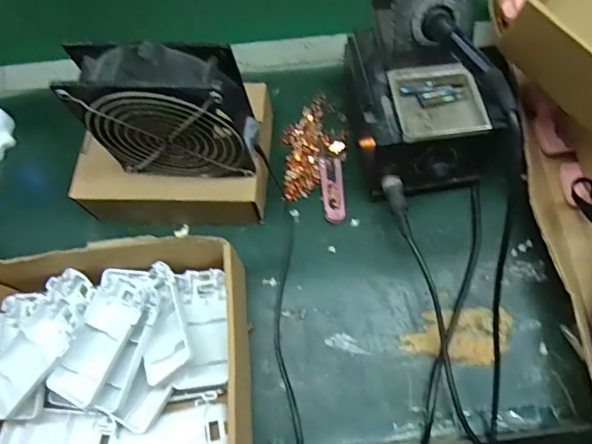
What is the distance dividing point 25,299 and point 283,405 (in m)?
0.234

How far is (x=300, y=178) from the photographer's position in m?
0.461

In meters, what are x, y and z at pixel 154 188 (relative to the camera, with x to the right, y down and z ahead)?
(-0.124, -0.030, 0.422)

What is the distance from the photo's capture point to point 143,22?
0.673m

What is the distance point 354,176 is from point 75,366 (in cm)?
29.5

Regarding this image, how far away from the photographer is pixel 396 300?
412 mm

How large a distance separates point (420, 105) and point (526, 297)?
19.9cm

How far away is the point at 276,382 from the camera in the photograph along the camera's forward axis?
15.57 inches

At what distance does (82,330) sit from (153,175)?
141 mm

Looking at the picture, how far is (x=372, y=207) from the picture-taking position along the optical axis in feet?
1.480

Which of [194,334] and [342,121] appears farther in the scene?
[342,121]

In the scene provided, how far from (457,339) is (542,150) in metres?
0.211

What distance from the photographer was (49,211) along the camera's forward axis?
0.550m

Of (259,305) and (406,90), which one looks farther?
(259,305)

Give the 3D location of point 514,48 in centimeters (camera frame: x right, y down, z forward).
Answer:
(17.9, -14.2, 36.6)

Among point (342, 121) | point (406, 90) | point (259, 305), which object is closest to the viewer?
point (406, 90)

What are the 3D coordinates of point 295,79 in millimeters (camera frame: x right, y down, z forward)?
(1, -156, 509)

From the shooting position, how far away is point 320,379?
1.293 ft

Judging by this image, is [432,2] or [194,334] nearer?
[432,2]

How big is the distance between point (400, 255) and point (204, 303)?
0.601 feet

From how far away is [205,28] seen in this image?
0.717 m

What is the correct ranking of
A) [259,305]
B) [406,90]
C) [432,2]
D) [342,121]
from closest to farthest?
[432,2]
[406,90]
[259,305]
[342,121]

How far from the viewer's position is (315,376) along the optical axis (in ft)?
1.297
